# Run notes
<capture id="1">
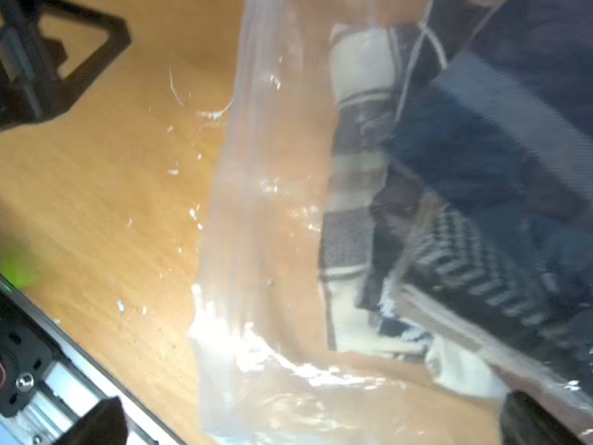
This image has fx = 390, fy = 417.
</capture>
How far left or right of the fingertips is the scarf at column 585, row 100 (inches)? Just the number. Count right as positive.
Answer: +6.8
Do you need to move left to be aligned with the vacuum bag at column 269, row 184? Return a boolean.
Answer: True
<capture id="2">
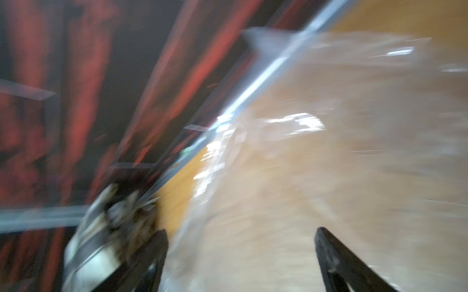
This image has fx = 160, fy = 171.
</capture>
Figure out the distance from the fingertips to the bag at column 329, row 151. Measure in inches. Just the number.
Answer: 6.0
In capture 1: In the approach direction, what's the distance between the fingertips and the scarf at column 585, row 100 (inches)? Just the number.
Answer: 7.0
